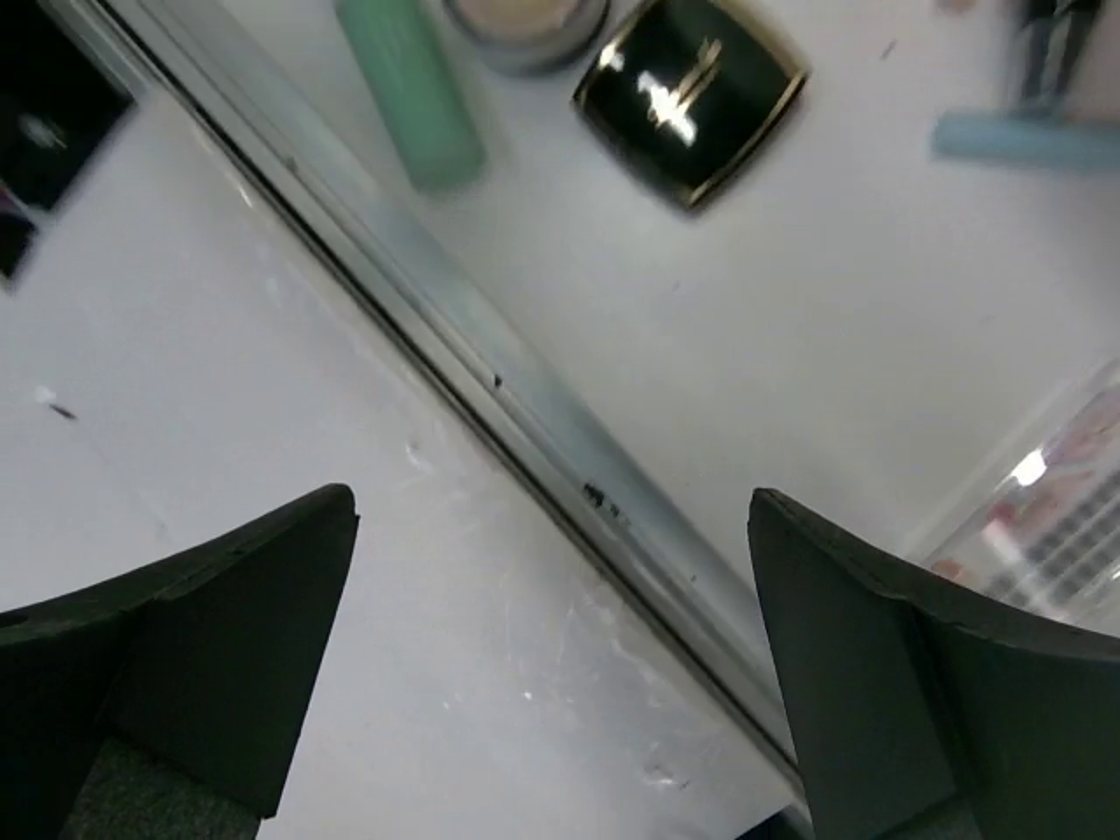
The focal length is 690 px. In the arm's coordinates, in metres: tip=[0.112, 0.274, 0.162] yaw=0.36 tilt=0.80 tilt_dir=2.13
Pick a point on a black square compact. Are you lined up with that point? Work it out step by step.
Black square compact: pixel (693, 79)
Spot straight below the gripper: (631, 430)
Gap right in the picture ≈ 0.025 m
Gap up in the picture ≈ 0.128 m
Picture right, in the arm's axes = (cos(yaw), sin(yaw)) = (cos(0.36), sin(0.36)) = (0.936, 0.352)
Picture up, in the arm's axes = (-sin(yaw), cos(yaw)) = (-0.352, 0.936)
Move = gap right * picture right + gap up * picture up = 0.025 * (0.936, 0.352) + 0.128 * (-0.352, 0.936) = (-0.022, 0.129) m
Target = tip + move = (0.112, 0.274) + (-0.022, 0.129) = (0.090, 0.403) m
Distance to move = sqrt((-0.022)^2 + 0.129^2) = 0.131 m
Lined up (within 0.02 m)? 0.131 >= 0.02, so no
